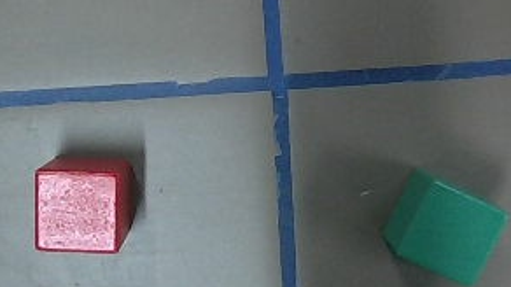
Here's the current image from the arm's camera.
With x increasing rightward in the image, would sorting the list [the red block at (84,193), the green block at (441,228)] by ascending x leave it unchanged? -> Yes.
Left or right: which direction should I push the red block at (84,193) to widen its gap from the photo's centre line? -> Left.
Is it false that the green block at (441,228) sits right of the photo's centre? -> No.
